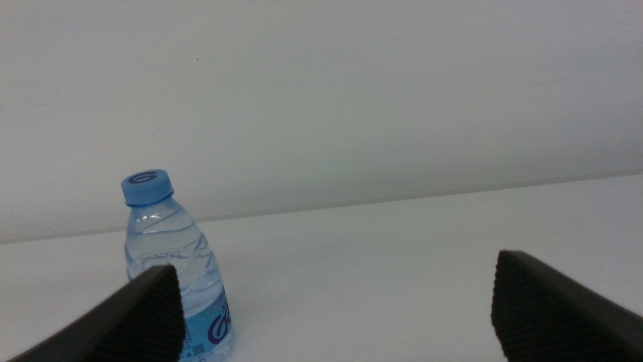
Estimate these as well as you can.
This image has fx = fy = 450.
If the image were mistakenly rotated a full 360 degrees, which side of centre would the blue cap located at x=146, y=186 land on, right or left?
left
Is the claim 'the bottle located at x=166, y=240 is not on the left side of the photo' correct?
no
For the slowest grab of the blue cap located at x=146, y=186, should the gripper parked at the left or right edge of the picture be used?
right
